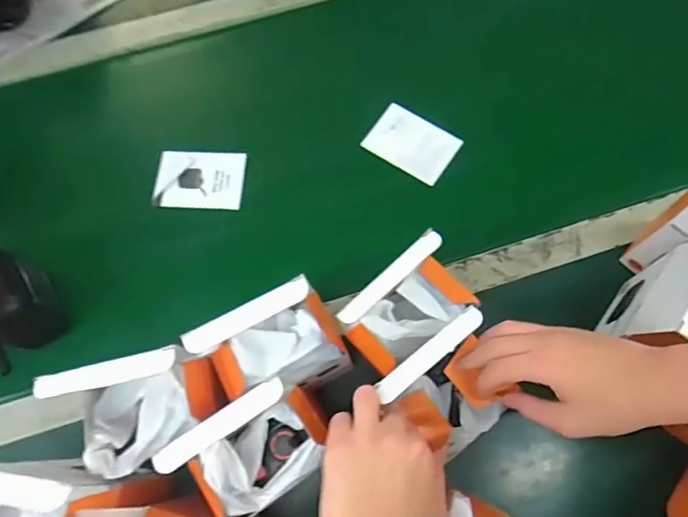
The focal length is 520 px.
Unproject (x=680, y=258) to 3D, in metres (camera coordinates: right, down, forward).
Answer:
(0.279, 0.000, 0.409)

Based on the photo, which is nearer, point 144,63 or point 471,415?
point 471,415

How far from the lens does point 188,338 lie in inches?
14.69

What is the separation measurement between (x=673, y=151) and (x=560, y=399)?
87.3 cm

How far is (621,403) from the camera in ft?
1.052

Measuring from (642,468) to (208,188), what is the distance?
1.805ft

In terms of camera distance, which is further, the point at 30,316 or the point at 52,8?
the point at 52,8

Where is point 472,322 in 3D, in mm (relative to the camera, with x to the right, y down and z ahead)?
(90, 45, 357)

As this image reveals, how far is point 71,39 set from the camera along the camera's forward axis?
0.700m

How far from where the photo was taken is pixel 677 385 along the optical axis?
0.303m

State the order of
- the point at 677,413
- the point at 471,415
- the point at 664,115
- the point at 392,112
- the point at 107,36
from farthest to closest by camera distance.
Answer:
the point at 664,115, the point at 107,36, the point at 392,112, the point at 471,415, the point at 677,413

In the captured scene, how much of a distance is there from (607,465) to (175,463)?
1.367ft

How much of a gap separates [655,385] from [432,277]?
18.3 centimetres

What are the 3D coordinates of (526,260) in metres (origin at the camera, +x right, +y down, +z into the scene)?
(0.197, 0.003, 0.543)

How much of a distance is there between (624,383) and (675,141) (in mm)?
861

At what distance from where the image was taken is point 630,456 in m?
0.494

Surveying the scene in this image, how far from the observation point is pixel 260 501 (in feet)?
1.268

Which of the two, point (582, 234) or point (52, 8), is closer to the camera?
point (582, 234)

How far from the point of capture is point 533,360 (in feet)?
1.139

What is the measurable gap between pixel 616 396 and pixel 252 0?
0.628m

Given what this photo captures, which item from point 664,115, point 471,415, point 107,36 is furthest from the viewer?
point 664,115

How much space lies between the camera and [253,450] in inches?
15.64

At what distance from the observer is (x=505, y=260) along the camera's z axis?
21.43 inches
